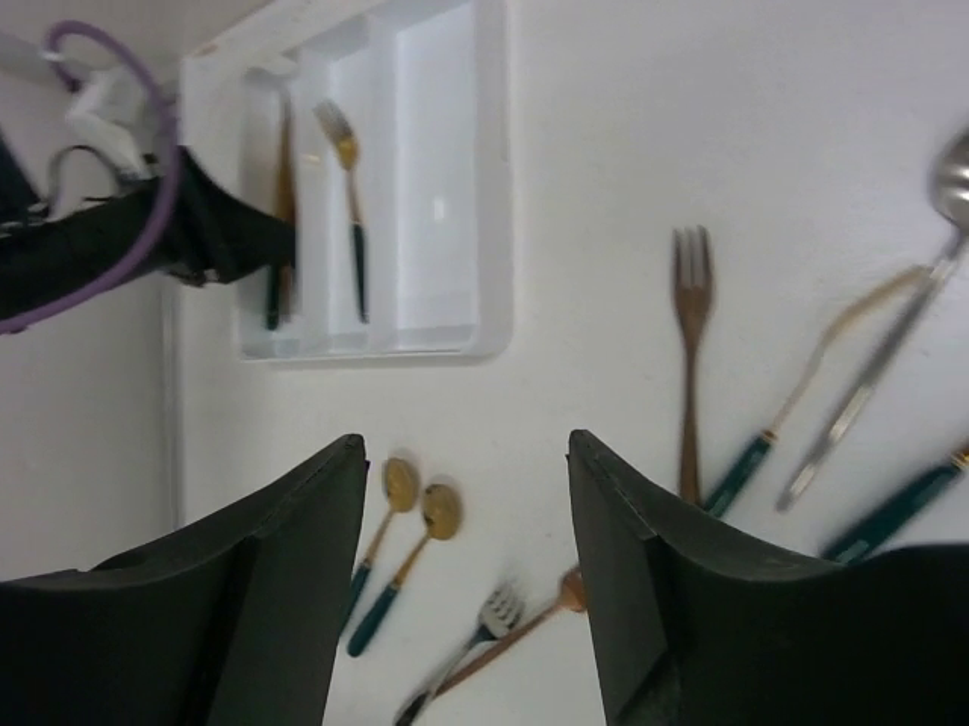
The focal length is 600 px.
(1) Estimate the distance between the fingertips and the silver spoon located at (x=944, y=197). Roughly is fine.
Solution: approx 28 cm
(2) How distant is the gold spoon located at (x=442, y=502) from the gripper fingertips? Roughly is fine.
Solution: Estimated at 30 cm.
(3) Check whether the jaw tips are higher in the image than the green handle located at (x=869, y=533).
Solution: Yes.
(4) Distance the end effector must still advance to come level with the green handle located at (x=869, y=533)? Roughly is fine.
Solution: About 4 cm along the axis.
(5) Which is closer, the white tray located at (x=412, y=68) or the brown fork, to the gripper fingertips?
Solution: The answer is the brown fork.
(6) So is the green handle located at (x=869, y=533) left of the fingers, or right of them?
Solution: From what I can see, right.
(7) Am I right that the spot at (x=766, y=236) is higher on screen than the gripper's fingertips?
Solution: Yes.
